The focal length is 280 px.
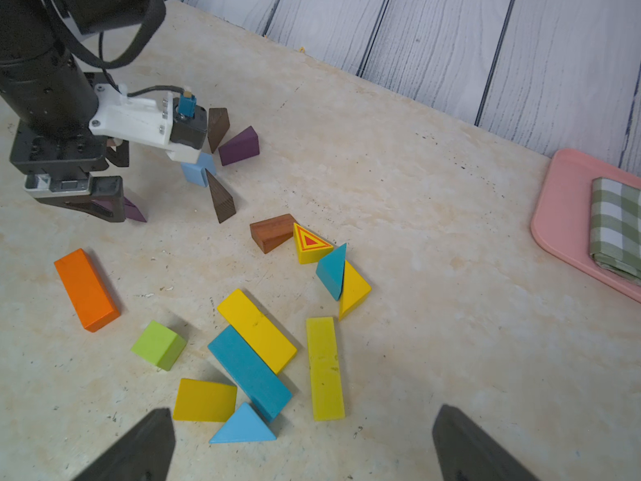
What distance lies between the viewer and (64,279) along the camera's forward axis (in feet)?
0.880

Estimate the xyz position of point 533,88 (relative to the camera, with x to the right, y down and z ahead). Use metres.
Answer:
(0.330, -0.219, 0.460)

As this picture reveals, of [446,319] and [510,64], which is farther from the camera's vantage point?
[510,64]

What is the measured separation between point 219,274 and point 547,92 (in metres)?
0.545

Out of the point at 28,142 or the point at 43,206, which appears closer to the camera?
the point at 28,142

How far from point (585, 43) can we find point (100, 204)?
2.179ft

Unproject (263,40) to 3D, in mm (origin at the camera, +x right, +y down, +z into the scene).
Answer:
(-114, -370, 566)

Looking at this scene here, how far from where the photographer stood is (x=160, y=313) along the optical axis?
0.275 metres

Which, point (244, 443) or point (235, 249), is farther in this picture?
point (235, 249)

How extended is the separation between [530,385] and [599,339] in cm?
10.8

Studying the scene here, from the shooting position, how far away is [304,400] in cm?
25.0

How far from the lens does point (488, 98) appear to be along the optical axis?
491mm

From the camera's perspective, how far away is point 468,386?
0.273 metres

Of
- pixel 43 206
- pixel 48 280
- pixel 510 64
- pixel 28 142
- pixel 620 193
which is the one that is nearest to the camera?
pixel 28 142

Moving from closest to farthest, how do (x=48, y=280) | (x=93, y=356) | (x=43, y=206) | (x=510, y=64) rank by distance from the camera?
(x=93, y=356) → (x=48, y=280) → (x=43, y=206) → (x=510, y=64)

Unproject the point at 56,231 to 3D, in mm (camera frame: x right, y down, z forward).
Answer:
(-314, -10, 311)

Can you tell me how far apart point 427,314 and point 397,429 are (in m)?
0.114

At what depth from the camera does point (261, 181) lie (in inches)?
14.95

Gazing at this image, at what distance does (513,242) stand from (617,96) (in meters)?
0.265

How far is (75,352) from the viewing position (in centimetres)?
24.8

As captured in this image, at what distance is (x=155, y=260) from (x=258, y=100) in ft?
0.987

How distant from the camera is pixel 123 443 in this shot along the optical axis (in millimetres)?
68

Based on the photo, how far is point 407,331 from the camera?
29.4cm
